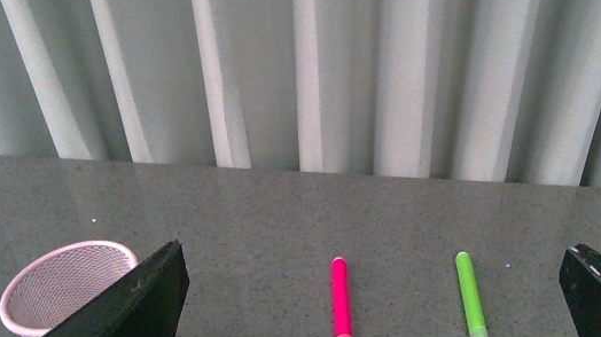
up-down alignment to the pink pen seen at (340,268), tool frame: down by 10.4 inches
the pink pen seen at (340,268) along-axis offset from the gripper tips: 10.5 inches
